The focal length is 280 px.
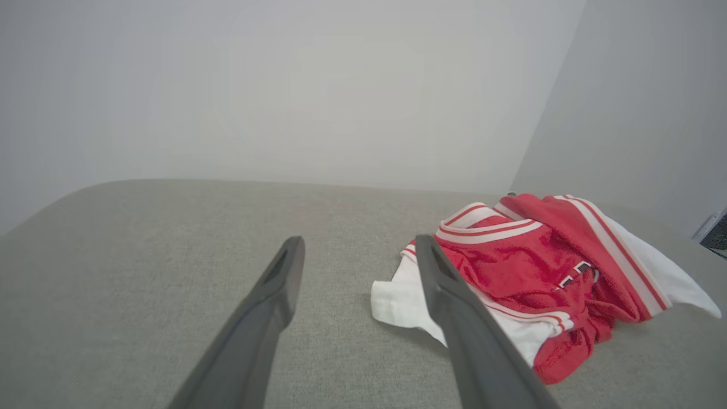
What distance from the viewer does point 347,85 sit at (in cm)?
56.3

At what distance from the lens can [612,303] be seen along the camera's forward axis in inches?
8.71

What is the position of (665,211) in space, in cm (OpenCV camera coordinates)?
(114.1, -1.9, 98.7)

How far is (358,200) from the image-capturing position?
413mm

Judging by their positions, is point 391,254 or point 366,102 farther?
point 366,102

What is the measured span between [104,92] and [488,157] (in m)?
0.839

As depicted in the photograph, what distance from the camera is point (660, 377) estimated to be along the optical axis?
0.220 meters

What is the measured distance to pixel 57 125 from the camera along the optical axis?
1.654ft

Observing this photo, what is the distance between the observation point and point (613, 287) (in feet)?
0.727

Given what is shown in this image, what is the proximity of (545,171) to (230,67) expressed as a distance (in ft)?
2.825

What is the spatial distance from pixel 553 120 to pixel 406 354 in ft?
2.569

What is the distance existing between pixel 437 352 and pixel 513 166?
2.187ft

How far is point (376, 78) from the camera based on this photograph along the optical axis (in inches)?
22.26

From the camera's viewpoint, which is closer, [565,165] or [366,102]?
[366,102]

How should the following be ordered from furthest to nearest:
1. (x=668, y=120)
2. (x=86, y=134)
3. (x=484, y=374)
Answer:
(x=668, y=120)
(x=86, y=134)
(x=484, y=374)

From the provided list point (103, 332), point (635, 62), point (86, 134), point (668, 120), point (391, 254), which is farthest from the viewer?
point (668, 120)

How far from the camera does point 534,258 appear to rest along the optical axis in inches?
9.67

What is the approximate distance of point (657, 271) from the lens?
22.3cm

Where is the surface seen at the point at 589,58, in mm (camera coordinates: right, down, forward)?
(549, -384, 646)

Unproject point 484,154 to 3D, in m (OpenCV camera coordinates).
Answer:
(0.305, -0.158, 0.701)

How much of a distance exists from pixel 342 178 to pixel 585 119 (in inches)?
26.90

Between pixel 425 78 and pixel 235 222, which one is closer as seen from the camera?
pixel 235 222

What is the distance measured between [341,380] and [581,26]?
0.843 metres
